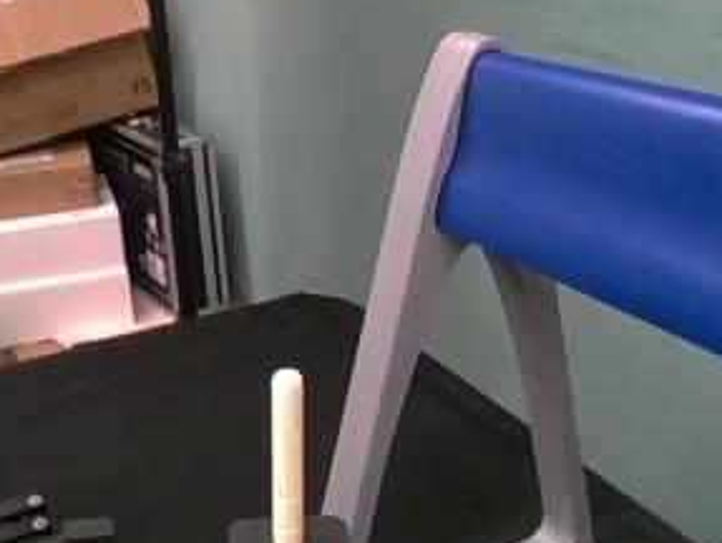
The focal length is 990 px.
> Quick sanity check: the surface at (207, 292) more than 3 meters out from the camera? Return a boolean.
False
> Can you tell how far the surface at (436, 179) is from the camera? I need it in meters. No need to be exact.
0.38 meters.
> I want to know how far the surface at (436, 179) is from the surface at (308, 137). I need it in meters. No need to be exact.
1.07 meters.
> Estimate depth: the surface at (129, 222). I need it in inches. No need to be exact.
71 inches.
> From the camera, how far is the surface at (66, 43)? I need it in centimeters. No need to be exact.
164 centimeters.
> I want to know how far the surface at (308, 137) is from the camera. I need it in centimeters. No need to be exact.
143 centimeters.
